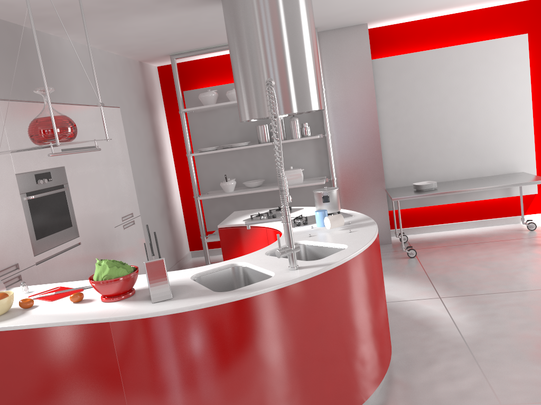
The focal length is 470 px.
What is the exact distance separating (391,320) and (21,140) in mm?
3032

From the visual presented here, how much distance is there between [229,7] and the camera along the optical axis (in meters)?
3.23

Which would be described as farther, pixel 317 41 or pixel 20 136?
pixel 317 41

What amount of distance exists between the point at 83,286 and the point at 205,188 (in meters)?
3.54

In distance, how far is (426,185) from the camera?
5.06m

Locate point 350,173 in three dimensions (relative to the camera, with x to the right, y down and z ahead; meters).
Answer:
(0.95, -0.35, 5.62)

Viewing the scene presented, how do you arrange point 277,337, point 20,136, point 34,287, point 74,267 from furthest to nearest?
point 74,267, point 20,136, point 34,287, point 277,337

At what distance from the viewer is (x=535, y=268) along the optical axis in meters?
4.22

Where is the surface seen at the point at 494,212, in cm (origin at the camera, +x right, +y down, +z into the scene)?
(278, 13, 581)

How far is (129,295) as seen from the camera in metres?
2.20

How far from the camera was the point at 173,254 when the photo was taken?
589 cm

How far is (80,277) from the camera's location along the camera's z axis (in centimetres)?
386

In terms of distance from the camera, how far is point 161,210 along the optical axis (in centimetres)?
570

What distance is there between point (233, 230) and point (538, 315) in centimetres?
229

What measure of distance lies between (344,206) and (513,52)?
2.53m

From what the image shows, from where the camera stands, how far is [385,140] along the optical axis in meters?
5.56

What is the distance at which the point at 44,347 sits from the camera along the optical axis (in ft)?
6.69

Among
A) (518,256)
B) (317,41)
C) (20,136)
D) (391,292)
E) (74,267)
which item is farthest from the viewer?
(317,41)

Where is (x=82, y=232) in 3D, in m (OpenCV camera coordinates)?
(-1.59, 0.25, 3.97)

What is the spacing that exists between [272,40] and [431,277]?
8.63ft

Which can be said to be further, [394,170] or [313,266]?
[394,170]

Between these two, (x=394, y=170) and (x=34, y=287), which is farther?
(x=394, y=170)

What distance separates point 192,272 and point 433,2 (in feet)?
12.9
